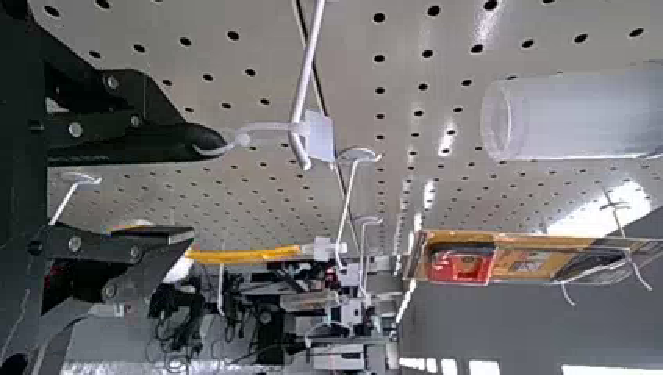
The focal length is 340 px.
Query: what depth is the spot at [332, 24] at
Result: That's 18.7 centimeters.
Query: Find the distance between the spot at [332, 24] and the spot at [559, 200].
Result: Roughly 37.2 centimeters in a straight line.
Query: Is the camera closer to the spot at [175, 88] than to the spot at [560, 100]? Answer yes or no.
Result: No
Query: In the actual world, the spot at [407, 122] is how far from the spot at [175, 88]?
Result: That's roughly 17.4 centimeters.
